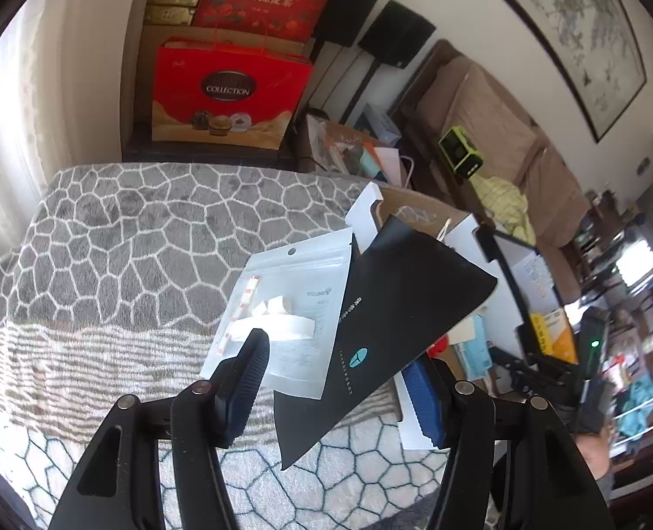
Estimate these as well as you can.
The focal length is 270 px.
> depth check: the surface at column 317, row 206 vs the surface at column 385, row 52, which is farther
surface at column 385, row 52
> Say how much deeper the surface at column 536, row 196 sits than the surface at column 362, row 486. Report lengths in cm.
104.8
> Give the depth of the surface at column 432, row 388 relative to the camera. Report lengths in cm.
7.5
> What is the distance between the camera and the surface at column 265, row 179 in cm?
29.8
> What depth does the camera see the surface at column 511, row 297 at in cm?
27.6
